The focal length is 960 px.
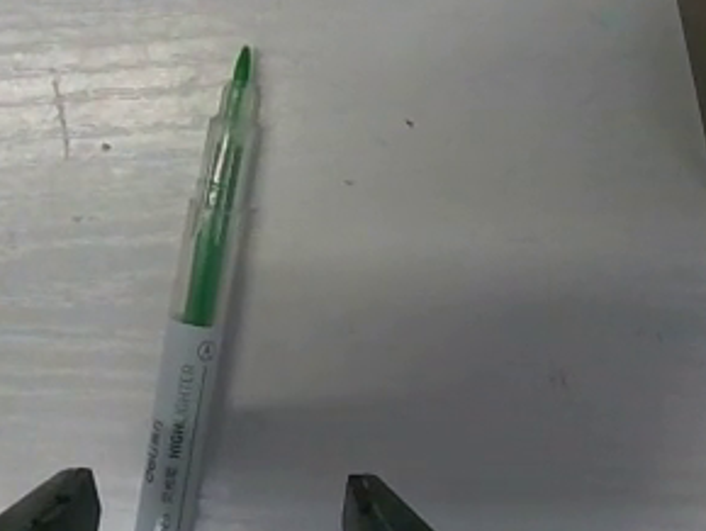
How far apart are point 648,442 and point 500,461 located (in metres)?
0.03

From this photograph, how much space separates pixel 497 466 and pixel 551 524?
15 mm

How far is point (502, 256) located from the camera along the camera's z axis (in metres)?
0.17

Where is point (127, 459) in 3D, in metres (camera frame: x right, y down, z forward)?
(-0.042, 0.036, 0.171)

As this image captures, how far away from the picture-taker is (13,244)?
165mm

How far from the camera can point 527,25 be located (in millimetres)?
161

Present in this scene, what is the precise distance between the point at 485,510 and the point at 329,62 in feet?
0.27

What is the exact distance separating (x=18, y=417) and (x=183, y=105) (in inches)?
2.53

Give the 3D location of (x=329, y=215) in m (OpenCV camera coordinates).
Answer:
(-0.004, -0.008, 0.165)

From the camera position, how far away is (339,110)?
0.16m

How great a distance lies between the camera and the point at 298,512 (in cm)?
17.3

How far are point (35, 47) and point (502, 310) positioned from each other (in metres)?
0.09

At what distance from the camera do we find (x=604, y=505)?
17.3 centimetres

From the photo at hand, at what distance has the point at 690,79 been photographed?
0.534 feet

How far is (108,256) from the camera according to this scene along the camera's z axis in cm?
16.6

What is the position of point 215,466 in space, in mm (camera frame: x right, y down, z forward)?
(-25, 37, 172)

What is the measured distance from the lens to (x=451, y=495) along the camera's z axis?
6.78 inches
